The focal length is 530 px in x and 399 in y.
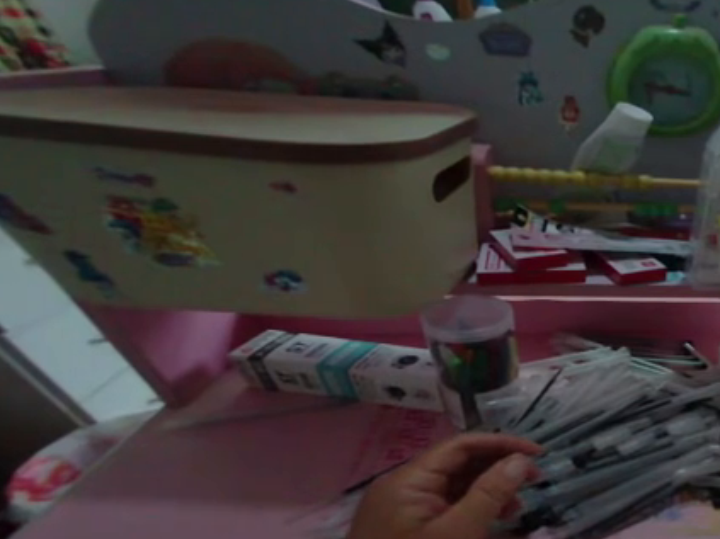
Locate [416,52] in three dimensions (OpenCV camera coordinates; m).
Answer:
(0.041, -0.205, 0.434)

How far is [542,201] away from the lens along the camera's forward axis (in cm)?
43.2

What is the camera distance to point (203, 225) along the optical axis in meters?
0.342

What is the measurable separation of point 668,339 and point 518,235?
9.54 inches

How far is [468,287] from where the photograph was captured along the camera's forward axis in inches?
15.73

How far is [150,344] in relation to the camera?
54.3cm

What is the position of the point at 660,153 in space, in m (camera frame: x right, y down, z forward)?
(0.220, -0.134, 0.395)

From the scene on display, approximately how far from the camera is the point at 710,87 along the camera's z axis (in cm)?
35.0

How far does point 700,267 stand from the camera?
0.323 m

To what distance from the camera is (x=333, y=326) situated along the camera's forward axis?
1.968ft

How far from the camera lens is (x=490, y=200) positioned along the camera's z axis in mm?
439

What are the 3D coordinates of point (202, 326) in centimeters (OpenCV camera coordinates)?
(-12.1, 6.9, 58.7)

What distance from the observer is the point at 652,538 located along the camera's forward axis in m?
0.283
